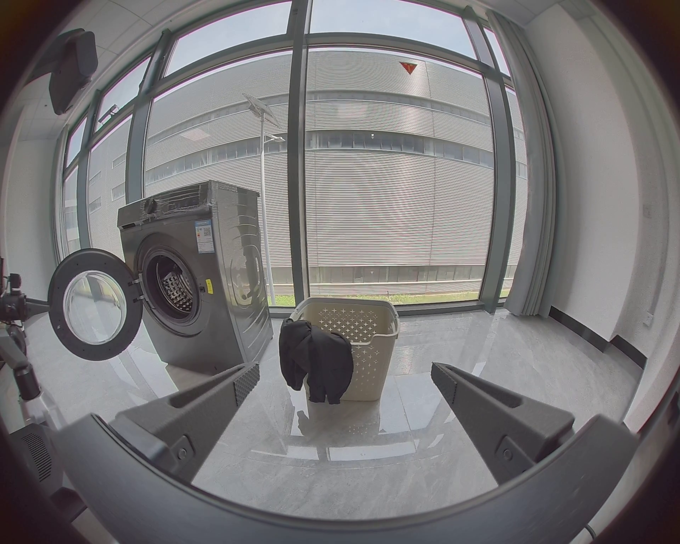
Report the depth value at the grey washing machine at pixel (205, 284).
0.567 m

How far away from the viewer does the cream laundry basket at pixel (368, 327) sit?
0.794 m

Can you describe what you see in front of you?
I see a dark grey front-loading washing machine with its door open and a cream basket with black cloth draped over its edge, on a shiny tiled floor in front of large windows.

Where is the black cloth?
It is hanging over the edge of the cream basket.

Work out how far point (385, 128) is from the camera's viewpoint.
0.963 m

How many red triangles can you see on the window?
There is one red triangle.

